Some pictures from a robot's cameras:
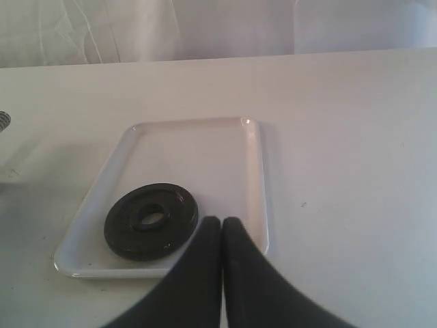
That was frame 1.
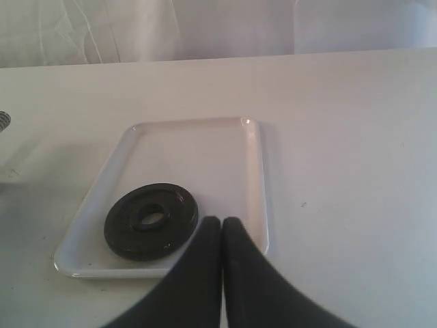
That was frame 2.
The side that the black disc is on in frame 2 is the left.
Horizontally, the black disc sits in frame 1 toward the left.
